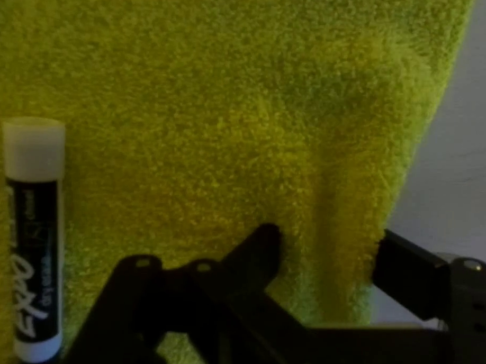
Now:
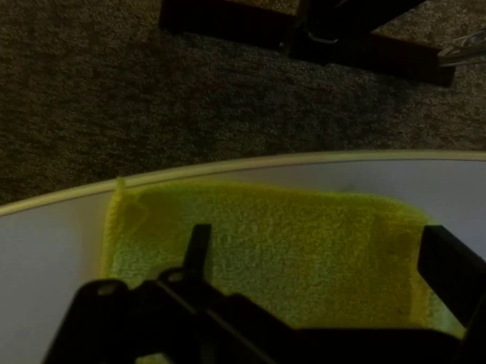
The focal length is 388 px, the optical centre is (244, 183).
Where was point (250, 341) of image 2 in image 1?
on the gripper
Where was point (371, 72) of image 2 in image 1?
out of view
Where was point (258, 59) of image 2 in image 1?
out of view
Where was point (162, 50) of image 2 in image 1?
out of view
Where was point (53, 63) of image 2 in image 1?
out of view
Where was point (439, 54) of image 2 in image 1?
out of view
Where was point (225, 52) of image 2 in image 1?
out of view
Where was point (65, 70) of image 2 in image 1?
out of view
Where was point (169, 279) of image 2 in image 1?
on the gripper
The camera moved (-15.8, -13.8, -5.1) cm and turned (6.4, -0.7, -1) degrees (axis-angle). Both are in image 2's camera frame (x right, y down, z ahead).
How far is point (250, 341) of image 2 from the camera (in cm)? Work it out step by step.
Same point in image 1: it moves with the camera, so can't triangulate
Depth ≈ 8.2 cm
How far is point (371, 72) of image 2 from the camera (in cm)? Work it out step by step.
Same point in image 1: out of view, so can't triangulate
Depth ≈ 92.4 cm
